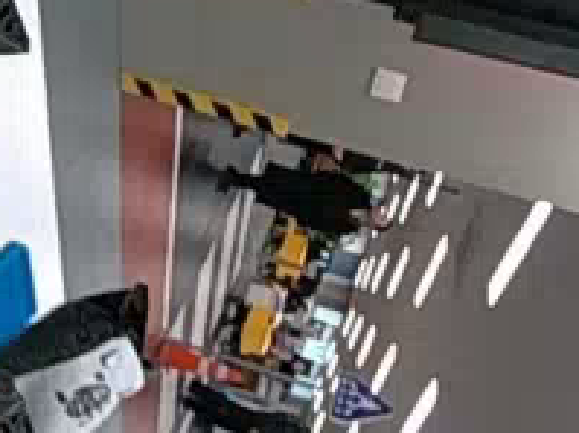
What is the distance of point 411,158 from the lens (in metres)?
2.743

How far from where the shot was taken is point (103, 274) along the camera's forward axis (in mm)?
3367

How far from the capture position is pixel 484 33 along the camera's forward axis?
1688 mm

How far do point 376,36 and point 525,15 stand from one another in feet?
3.037

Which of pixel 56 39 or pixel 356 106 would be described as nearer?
pixel 56 39

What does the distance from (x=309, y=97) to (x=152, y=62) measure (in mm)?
703

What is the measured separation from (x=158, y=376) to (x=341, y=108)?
366.6 centimetres

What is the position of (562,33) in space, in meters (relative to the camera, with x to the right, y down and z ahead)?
(0.661, -0.446, 1.570)

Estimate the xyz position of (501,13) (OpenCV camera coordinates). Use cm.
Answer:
(51.9, -50.1, 158.4)

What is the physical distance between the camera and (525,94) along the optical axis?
8.104 feet

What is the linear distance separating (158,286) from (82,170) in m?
1.988

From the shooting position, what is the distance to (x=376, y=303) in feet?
33.153

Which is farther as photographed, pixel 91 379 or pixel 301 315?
pixel 301 315

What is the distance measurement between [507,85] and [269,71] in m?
0.942

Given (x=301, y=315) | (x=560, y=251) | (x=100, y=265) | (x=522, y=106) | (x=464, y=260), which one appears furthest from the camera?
(x=301, y=315)

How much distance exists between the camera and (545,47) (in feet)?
5.493

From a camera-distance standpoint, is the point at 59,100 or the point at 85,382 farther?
the point at 59,100

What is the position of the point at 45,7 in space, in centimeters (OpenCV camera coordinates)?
(-81.1, -69.5, 204.8)

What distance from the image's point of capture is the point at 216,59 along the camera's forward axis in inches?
104.58

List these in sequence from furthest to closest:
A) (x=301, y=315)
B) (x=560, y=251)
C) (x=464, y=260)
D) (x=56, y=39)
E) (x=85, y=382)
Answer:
(x=301, y=315) → (x=464, y=260) → (x=560, y=251) → (x=56, y=39) → (x=85, y=382)

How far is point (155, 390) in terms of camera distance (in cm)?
550.3

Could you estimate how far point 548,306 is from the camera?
4.312m

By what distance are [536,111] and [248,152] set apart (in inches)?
169.43
